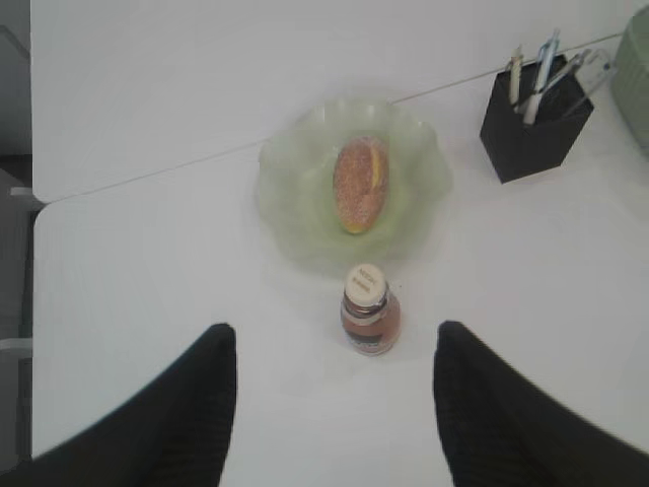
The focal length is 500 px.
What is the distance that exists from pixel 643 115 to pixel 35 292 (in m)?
0.72

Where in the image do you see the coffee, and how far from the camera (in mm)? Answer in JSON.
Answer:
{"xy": [370, 314], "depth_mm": 413}

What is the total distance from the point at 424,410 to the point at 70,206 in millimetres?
500

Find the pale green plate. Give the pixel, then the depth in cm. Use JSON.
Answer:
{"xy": [289, 182], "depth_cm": 59.5}

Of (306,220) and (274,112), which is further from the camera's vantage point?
(274,112)

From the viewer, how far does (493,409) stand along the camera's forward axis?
0.272ft

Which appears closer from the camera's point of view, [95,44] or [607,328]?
[607,328]

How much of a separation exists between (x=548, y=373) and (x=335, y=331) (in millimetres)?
216

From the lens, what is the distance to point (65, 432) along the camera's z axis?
0.54 meters

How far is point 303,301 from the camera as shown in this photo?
0.56 metres

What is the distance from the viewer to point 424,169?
0.57 m

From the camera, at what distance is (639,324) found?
50.3 centimetres

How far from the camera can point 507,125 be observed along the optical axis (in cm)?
51.7

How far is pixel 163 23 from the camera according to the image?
0.76 meters

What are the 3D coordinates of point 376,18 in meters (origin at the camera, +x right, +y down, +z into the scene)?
(0.073, -0.292, 0.704)

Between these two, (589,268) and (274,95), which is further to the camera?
(274,95)

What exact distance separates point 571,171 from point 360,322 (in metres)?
0.33

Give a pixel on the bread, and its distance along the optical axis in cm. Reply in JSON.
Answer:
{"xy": [360, 185], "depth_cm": 53.9}

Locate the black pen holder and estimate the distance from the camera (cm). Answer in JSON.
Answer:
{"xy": [532, 133], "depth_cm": 49.2}

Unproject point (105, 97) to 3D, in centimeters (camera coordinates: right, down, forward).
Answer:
(-31.1, -18.3, 71.4)

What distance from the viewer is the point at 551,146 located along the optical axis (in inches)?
20.76
